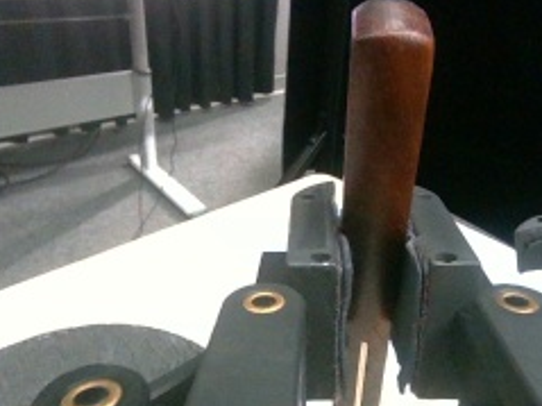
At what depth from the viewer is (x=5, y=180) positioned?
1.859 metres

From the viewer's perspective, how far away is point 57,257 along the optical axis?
1.491 m

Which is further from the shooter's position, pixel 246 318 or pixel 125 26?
pixel 125 26

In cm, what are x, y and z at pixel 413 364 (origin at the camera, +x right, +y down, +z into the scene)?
(2.4, 2.7, 8.0)

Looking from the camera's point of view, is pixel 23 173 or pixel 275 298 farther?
pixel 23 173

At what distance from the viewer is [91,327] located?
0.356 metres

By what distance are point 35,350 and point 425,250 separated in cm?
32.9

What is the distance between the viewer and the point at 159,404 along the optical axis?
0.216 ft

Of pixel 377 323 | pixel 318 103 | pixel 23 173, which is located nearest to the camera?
pixel 377 323

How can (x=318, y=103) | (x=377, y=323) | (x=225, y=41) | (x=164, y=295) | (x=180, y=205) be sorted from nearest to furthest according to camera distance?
(x=377, y=323) → (x=164, y=295) → (x=318, y=103) → (x=180, y=205) → (x=225, y=41)

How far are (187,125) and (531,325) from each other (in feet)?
7.803

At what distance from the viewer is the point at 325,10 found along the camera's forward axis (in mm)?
1405

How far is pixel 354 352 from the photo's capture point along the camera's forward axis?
9.7 cm

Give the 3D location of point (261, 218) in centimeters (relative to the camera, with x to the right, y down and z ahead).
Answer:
(-0.9, 1.8, 56.5)

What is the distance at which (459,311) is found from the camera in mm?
75

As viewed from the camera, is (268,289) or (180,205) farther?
(180,205)

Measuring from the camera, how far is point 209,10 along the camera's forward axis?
91.39 inches

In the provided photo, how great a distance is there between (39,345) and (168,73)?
6.899 feet

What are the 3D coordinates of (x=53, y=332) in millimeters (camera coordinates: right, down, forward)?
(-148, 89, 350)

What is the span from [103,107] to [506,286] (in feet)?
5.899

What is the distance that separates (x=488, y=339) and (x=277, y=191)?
1.860 feet

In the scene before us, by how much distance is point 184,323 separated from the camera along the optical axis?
395 mm

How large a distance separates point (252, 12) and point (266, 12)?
8.6 cm
